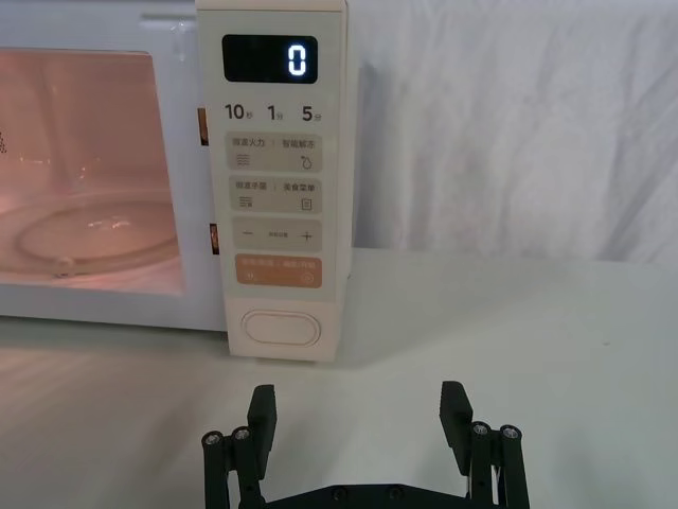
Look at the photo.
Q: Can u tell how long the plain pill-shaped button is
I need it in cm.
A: 5.8 centimeters
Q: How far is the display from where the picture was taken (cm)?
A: 22.8 centimeters
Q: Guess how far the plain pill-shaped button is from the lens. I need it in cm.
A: 30.2 centimeters
